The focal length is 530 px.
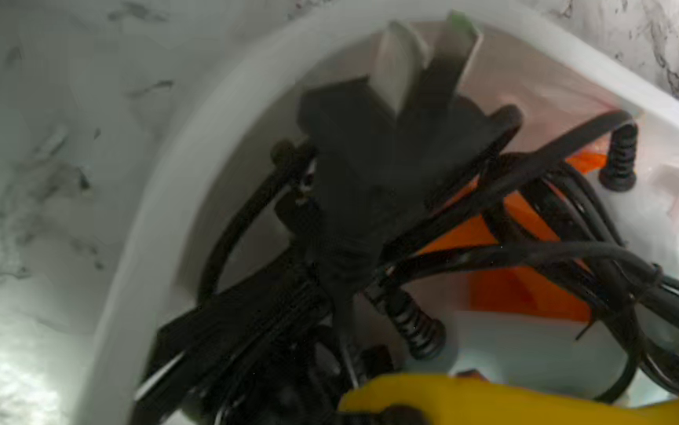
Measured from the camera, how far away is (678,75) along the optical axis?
0.201m

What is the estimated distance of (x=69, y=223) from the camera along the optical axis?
133 millimetres

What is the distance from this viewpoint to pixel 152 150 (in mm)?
134

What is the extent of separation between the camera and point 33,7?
0.118 m

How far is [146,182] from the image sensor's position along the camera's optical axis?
0.446 ft

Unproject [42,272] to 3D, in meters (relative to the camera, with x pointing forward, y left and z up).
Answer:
(0.135, 0.059, -0.011)

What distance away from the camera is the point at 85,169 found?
0.428ft

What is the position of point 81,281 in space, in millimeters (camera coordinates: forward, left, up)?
(138, 53, -13)

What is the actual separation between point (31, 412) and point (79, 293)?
26 millimetres

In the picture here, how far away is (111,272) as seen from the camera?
0.458 feet

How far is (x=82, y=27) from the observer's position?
122 millimetres

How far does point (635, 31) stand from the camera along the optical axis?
0.599 feet

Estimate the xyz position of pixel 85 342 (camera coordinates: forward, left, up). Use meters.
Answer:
(0.143, 0.054, -0.026)

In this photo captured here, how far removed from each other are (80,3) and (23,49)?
13mm
